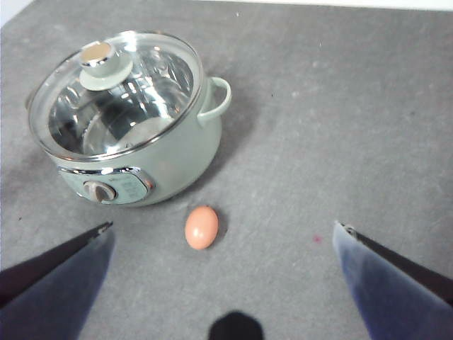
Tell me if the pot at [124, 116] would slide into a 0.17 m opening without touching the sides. no
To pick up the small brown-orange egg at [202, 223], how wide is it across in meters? Maybe 0.043 m.
